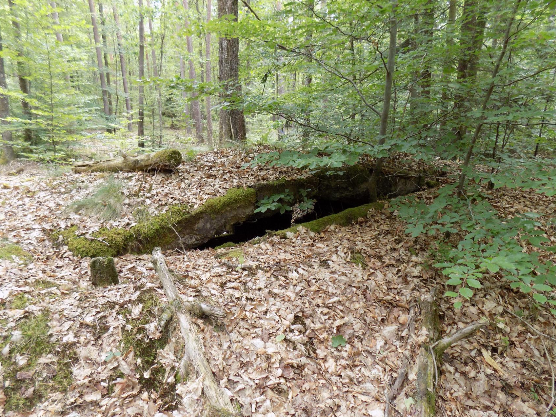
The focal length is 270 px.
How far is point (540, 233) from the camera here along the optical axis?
2939mm

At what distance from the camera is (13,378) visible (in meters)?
2.38

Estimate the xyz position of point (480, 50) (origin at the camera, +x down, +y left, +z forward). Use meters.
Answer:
(-2.34, -3.01, 3.91)

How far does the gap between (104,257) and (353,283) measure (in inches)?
136

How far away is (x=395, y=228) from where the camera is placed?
5122mm

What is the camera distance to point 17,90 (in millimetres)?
8799

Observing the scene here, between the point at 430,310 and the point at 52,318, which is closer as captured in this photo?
the point at 52,318

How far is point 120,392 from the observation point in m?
2.46

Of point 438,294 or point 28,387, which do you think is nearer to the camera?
point 28,387

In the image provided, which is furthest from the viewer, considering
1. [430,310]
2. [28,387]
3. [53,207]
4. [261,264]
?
[53,207]

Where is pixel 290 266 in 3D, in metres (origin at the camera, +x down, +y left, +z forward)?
(0.91, -0.20, 4.25)

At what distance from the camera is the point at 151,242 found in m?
4.56

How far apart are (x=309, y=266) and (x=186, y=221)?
92.7 inches

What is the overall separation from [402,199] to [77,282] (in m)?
4.80

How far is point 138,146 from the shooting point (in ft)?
41.3

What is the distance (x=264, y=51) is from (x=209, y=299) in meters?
4.28

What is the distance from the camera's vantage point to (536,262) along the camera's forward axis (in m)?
2.56

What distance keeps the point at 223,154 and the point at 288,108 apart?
236 centimetres

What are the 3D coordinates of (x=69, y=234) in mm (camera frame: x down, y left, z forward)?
(407, 3319, 4317)

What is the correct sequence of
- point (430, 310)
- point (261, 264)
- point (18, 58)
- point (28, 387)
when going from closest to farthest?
point (28, 387)
point (430, 310)
point (261, 264)
point (18, 58)

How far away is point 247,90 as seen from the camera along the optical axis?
774cm

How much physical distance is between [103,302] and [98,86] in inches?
748

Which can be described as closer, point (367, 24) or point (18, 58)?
point (367, 24)
